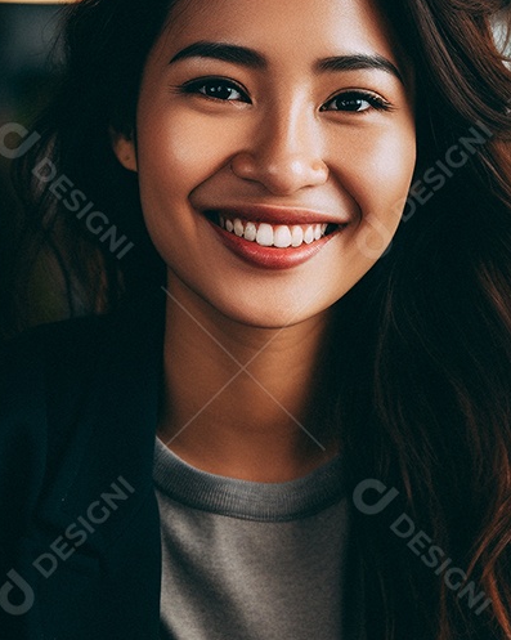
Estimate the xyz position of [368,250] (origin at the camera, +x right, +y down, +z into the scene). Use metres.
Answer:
(0.11, -0.07, 1.48)

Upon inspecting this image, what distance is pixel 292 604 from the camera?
148 cm

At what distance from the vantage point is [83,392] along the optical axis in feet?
4.87

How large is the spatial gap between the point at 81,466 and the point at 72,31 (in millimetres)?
542

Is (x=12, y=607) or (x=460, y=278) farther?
(x=460, y=278)

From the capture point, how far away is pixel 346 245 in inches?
57.5

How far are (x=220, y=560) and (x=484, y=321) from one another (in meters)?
0.39

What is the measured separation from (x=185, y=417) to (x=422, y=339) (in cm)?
27

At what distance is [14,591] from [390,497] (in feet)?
1.36

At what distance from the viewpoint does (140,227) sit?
1694mm

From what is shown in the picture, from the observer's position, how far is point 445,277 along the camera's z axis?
1631 millimetres

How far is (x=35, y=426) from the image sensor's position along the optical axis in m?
1.43

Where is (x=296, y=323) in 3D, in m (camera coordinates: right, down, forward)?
(0.04, 0.00, 1.51)

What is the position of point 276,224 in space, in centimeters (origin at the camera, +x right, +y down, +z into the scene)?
(2, -9, 141)

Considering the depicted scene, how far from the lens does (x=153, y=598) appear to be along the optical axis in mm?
1387

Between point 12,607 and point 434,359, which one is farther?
point 434,359

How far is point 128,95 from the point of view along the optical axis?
5.24 feet

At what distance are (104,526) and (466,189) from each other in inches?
21.8

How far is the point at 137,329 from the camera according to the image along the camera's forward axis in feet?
5.16

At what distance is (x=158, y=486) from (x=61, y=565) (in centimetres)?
17

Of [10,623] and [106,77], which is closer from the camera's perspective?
[10,623]
